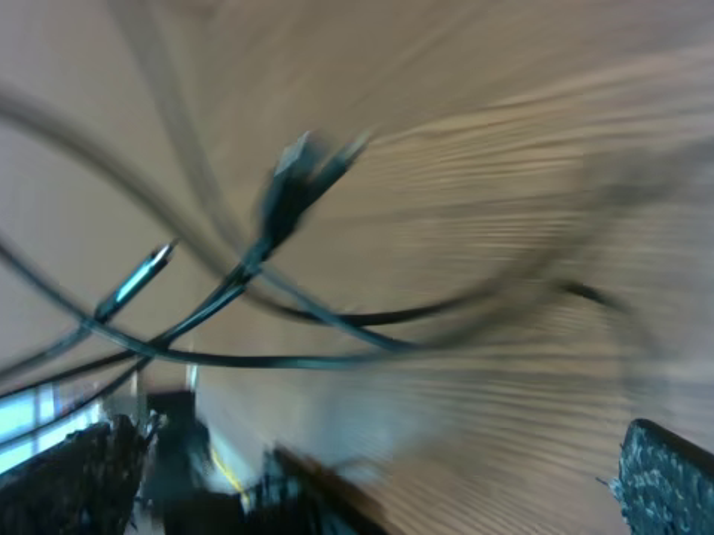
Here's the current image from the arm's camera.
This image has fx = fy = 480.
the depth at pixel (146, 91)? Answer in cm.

93.3 cm

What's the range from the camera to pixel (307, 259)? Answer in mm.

596 mm

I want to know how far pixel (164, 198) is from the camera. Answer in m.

0.960 m

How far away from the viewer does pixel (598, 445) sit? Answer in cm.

27.2 cm

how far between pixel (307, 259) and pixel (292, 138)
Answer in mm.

178 mm

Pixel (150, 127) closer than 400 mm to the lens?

No

